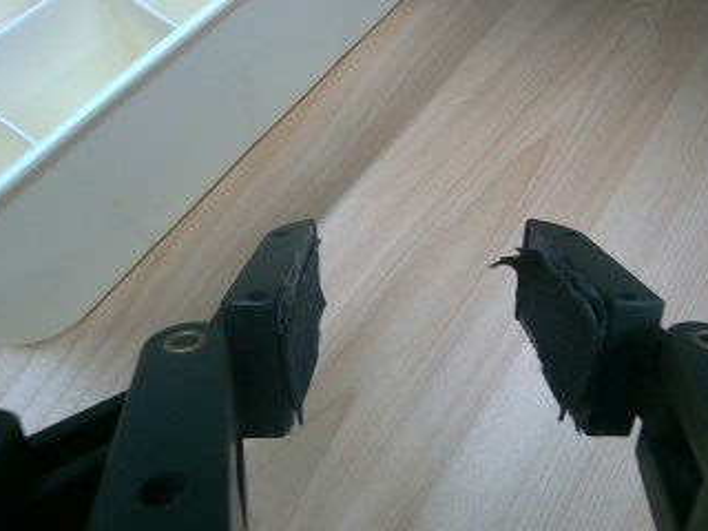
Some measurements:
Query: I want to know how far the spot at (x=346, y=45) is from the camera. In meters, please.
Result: 0.212 m.
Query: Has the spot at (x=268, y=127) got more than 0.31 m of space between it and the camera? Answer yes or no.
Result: No.
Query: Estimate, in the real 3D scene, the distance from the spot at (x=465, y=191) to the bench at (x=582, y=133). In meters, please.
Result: 0.068 m.
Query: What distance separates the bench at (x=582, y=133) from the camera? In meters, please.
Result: 0.216 m.
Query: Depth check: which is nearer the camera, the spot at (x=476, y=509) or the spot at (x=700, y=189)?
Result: The spot at (x=476, y=509).
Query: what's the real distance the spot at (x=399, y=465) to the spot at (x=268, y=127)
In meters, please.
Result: 0.139 m.
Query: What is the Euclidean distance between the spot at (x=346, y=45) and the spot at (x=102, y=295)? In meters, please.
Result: 0.142 m.
